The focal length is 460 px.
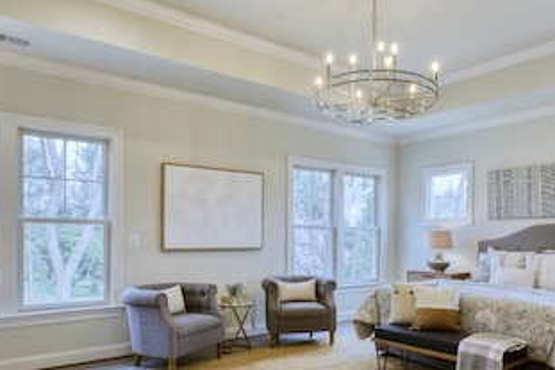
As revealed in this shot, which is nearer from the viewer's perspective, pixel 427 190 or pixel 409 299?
pixel 409 299

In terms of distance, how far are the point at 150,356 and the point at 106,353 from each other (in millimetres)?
569

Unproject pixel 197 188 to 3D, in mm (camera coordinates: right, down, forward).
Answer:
(-848, 73, 5311)

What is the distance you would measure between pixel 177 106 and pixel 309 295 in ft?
8.40

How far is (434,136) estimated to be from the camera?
261 inches

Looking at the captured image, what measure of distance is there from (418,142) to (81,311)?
16.3ft

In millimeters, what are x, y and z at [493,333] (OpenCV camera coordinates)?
(1739, 1190, 3420)

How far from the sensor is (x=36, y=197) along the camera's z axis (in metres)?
4.61

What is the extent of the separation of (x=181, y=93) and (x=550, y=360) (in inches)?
171

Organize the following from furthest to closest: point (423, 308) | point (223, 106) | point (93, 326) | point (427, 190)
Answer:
point (427, 190), point (223, 106), point (93, 326), point (423, 308)

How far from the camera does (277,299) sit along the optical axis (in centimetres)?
508

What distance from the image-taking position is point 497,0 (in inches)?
150

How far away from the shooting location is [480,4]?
3.88m

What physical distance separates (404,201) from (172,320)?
13.7 ft

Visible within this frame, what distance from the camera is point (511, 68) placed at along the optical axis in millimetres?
4908

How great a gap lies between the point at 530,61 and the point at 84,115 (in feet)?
14.8

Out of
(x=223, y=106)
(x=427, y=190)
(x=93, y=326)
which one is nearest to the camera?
(x=93, y=326)

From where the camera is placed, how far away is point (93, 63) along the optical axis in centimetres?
460

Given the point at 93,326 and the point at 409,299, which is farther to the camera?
the point at 93,326

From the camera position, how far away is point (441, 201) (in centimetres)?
644

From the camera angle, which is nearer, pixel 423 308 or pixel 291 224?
pixel 423 308

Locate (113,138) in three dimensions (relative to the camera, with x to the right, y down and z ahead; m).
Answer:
(-1.59, -0.42, 4.93)

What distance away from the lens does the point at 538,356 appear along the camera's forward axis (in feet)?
10.2
